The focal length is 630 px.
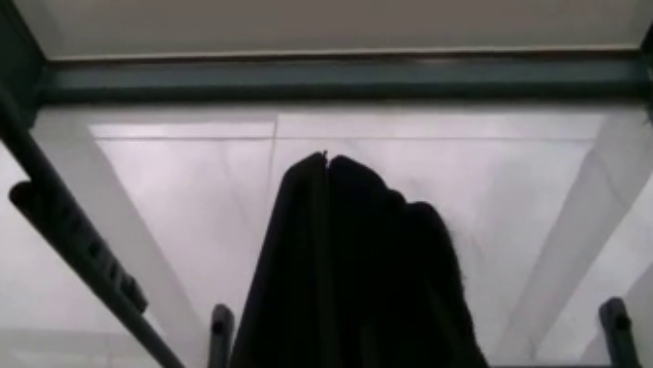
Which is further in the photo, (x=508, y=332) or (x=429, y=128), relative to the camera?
(x=429, y=128)

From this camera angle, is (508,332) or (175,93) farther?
(175,93)

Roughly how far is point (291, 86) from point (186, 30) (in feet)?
0.886

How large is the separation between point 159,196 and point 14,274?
0.342 m

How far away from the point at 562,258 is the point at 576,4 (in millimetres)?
519

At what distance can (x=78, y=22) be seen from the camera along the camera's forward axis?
1414mm

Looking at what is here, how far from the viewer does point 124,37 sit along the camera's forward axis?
1.450m

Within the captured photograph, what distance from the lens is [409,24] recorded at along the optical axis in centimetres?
138.9

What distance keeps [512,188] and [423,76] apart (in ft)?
1.025

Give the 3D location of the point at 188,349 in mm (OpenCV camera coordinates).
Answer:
(-262, 314, 1171)

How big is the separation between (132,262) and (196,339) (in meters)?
0.220

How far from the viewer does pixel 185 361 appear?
3.807 ft

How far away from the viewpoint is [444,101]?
1447 mm

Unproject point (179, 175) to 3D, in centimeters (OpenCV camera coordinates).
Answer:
(-33.0, -1.9, 138.2)

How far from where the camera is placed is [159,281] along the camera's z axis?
1247 mm

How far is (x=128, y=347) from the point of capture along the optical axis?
1172mm

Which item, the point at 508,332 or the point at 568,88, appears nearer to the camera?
the point at 508,332

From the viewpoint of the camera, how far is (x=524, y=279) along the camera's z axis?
4.020 ft

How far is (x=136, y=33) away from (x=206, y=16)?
183mm

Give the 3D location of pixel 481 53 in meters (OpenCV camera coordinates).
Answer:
(0.338, -0.290, 1.439)

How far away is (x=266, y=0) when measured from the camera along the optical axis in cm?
134.4
